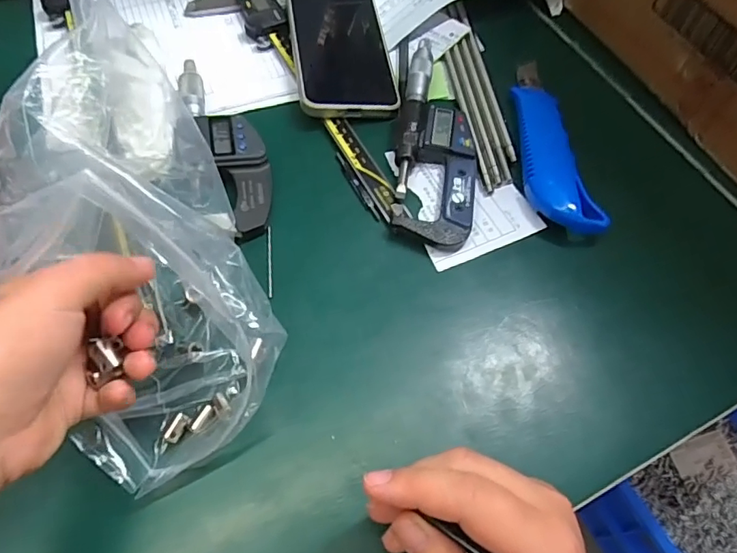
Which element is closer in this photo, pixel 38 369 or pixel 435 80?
pixel 38 369

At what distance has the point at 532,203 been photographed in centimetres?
34.8

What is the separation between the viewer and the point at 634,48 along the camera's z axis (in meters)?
0.407

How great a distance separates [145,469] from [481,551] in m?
0.170

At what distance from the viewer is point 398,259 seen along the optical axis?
33.8cm

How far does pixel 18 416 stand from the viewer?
19.2 cm

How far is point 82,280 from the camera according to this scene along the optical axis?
0.214 metres

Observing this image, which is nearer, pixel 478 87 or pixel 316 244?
pixel 316 244

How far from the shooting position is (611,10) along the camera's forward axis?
16.21 inches

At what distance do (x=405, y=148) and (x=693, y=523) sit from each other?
2.609 ft

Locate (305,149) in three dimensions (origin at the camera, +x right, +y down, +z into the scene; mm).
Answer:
(-45, -91, 377)

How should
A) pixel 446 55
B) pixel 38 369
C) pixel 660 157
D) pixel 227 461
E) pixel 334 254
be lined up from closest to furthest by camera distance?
pixel 38 369 → pixel 227 461 → pixel 334 254 → pixel 660 157 → pixel 446 55

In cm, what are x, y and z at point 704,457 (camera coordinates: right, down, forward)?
(54.2, 29.1, 85.0)

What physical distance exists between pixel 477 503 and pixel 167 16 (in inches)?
16.90

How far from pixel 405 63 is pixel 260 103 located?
0.382 feet

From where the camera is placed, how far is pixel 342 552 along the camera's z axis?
25.5cm

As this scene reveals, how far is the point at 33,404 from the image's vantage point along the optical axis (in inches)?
7.74

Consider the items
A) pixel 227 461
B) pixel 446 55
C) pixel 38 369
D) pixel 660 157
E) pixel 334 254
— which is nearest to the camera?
pixel 38 369

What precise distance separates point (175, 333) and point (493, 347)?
0.602 ft

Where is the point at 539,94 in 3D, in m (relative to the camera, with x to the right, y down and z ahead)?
(0.126, -0.134, 0.388)

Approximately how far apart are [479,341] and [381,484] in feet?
0.398

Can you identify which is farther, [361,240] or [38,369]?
[361,240]

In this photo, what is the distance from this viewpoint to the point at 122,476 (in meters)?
0.256
